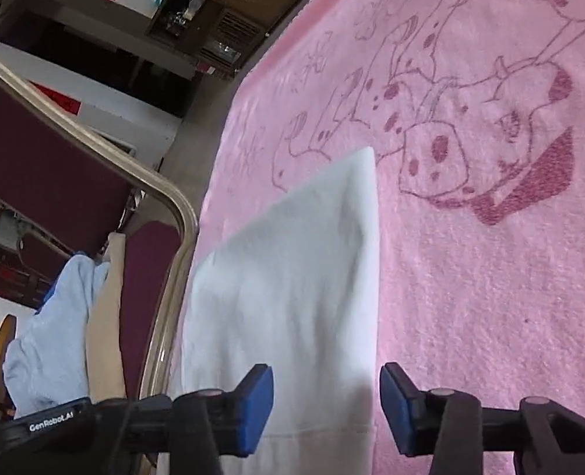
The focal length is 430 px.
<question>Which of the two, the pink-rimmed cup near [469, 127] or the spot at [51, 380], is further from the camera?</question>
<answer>not found</answer>
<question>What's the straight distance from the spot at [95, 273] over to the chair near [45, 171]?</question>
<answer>~20.5 centimeters</answer>
